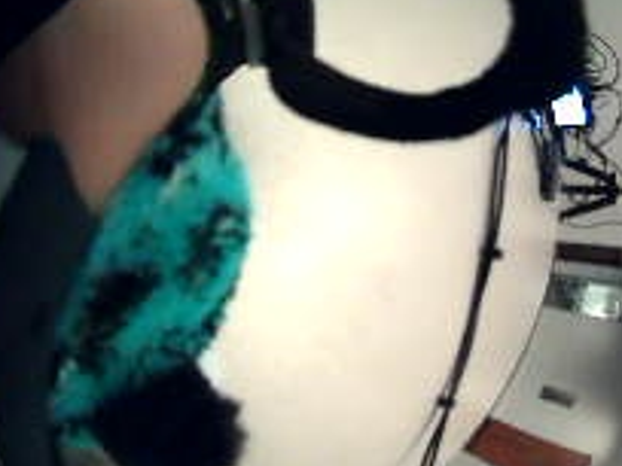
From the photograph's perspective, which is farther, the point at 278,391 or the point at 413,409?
the point at 413,409

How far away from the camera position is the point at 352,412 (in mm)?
123

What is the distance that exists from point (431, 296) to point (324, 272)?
7.6 centimetres

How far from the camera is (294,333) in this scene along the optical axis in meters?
0.105

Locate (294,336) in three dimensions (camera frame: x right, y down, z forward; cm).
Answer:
(-0.8, 4.6, 10.5)

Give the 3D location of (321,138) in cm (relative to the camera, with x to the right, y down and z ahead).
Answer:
(0.4, -4.1, 10.2)

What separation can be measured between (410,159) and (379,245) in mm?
49

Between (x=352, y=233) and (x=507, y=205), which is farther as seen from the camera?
(x=507, y=205)

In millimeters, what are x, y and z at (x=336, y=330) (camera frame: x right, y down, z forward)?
(12, 47, 114)

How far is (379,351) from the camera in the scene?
0.126 meters

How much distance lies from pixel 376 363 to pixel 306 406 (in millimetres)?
46

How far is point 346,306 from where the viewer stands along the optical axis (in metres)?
0.115

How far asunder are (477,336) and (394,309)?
0.118m

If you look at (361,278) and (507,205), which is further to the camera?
(507,205)

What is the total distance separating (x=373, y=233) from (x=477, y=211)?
0.097m

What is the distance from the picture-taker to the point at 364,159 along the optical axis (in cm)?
11.1

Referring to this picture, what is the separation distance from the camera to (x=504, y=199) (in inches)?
6.93

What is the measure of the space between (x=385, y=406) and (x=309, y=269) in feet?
0.375

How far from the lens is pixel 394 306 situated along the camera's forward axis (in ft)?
0.414

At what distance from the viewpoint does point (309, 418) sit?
0.111 meters

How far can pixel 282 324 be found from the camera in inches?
4.04
